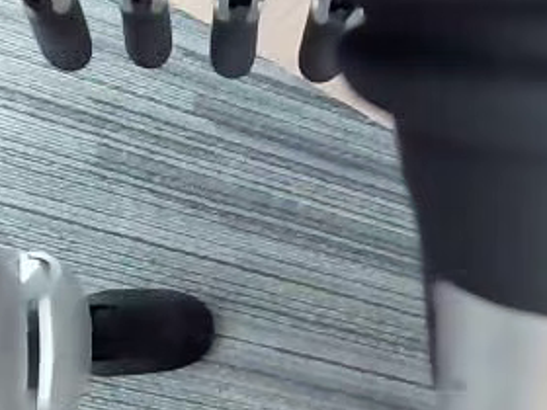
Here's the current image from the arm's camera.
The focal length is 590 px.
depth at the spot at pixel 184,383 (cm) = 49.4
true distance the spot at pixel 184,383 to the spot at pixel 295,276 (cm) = 13.7
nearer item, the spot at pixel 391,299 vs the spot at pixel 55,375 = spot at pixel 55,375
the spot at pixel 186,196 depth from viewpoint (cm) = 52.8
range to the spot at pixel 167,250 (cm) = 51.1
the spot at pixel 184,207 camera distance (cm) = 52.5
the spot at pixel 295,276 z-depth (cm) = 54.5
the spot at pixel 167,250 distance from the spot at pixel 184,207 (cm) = 4.2
